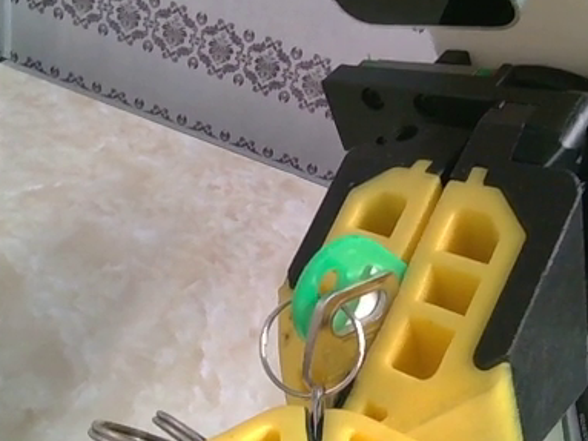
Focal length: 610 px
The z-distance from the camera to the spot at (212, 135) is 78 cm.
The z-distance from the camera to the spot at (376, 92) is 15 cm.
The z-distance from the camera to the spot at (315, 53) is 69 cm.
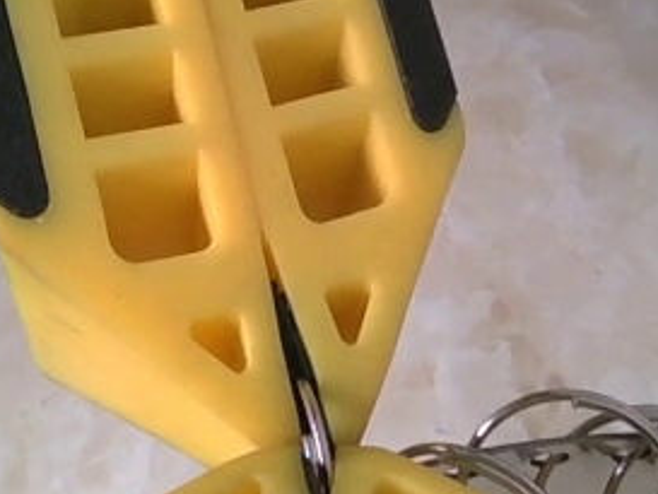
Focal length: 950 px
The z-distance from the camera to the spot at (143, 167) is 9 cm.
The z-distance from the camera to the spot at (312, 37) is 10 cm.
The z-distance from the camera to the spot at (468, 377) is 36 cm.
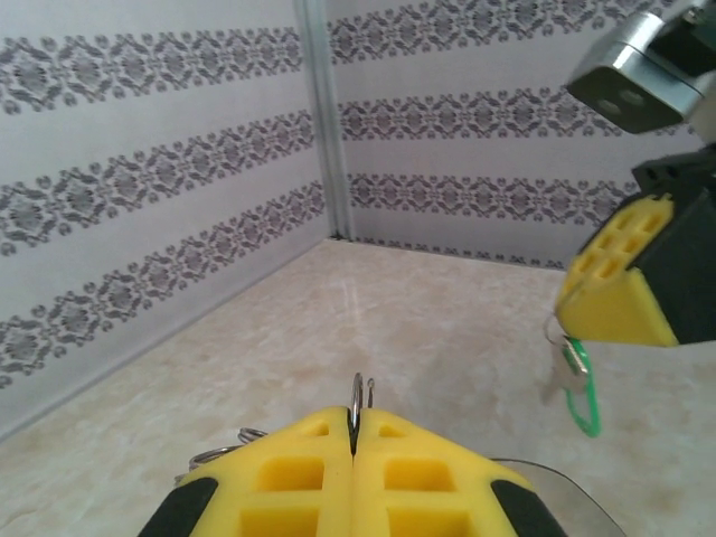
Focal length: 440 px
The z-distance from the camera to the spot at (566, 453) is 35 cm.
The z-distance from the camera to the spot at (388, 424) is 8 cm.
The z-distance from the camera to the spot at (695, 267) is 16 cm.
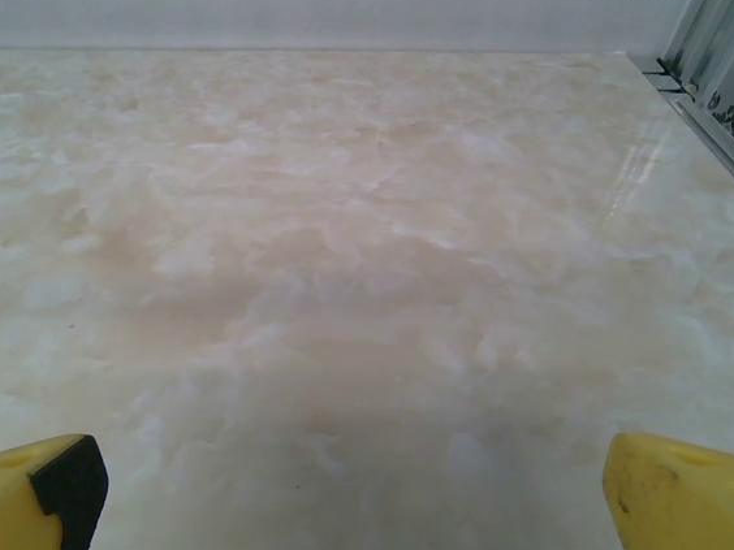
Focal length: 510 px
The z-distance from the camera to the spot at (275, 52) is 39 cm.
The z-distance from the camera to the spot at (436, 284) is 24 cm.
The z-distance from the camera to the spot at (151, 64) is 37 cm.
